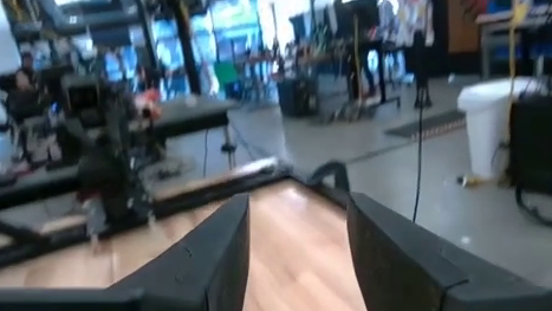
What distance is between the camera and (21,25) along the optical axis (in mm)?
4500

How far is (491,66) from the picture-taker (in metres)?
4.83

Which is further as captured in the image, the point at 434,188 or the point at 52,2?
the point at 52,2

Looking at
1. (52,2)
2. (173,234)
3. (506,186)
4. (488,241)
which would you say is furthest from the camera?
(52,2)

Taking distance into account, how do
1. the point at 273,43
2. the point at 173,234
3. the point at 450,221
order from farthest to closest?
1. the point at 273,43
2. the point at 450,221
3. the point at 173,234

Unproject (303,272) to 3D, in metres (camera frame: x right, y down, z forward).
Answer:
(0.036, 0.157, 0.521)

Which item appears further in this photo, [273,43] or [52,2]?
[273,43]

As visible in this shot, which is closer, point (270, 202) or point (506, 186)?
point (270, 202)

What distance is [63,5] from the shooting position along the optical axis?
180.99 inches

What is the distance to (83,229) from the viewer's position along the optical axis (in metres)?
0.74

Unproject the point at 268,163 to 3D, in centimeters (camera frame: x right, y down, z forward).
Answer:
(-1.8, 1.9, 93.0)

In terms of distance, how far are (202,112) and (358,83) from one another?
3.87 metres

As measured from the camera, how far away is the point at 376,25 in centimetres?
454.1

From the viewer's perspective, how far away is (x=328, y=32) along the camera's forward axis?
15.415ft

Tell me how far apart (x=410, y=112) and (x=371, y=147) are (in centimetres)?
132.9

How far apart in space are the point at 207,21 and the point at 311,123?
2.02 meters

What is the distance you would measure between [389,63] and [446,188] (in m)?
2.71

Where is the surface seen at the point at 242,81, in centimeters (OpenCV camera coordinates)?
(-46.9, -105.4, 534.8)

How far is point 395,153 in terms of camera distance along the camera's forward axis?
3.39 m

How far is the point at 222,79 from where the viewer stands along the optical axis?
5338mm

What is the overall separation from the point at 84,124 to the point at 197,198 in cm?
31.4

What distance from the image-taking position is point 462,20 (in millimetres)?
5124

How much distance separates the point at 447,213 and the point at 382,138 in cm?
160.0
